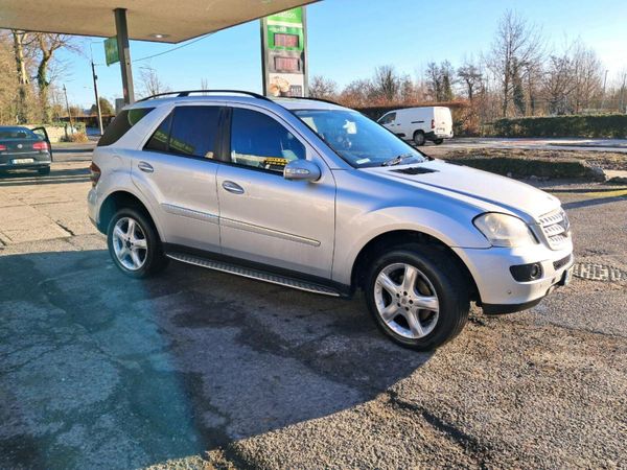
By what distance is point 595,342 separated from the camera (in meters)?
3.73

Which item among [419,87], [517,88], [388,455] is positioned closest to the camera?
[388,455]

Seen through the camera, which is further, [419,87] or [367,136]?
[419,87]

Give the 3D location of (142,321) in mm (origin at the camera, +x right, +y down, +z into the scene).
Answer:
(-1419, 716, 4234)

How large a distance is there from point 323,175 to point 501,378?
1.88 metres

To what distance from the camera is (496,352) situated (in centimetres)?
361

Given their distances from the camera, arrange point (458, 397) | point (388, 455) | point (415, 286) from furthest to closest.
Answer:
1. point (415, 286)
2. point (458, 397)
3. point (388, 455)

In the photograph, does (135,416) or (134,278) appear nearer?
(135,416)

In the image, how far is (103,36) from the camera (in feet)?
51.3

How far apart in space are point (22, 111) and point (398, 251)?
141 feet

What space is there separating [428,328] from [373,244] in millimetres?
734

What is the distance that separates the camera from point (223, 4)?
38.9 feet

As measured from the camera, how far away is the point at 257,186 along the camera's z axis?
4.21 meters

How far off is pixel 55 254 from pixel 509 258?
17.8 feet

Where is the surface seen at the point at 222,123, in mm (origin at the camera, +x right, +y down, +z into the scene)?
(-831, -1012, 4637)

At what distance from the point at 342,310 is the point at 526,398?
5.85 ft

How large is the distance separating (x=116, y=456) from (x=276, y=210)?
2152 mm

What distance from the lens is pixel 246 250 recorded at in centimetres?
439

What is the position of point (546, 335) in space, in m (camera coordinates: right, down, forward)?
(1.76, 0.76, 3.86)

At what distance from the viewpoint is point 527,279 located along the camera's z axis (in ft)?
10.9

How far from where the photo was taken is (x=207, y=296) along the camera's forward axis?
4832 mm

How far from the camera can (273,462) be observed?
2.49m

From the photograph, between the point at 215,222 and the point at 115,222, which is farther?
the point at 115,222
